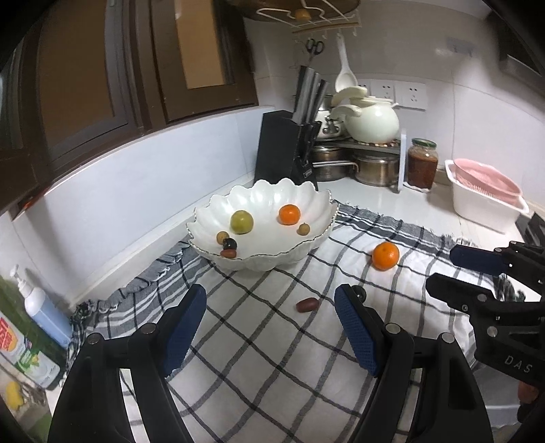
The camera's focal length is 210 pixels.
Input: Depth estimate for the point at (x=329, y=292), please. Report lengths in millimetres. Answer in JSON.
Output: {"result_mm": 287}
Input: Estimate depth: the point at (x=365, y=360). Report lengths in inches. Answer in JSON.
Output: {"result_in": 2.6}
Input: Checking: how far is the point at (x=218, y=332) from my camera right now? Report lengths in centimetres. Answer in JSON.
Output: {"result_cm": 25.7}
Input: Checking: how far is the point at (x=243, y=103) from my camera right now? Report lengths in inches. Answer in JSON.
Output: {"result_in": 23.1}
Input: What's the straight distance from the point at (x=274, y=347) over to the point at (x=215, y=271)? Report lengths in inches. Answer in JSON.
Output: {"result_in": 7.1}
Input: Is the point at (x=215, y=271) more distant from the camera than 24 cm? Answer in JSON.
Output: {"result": true}
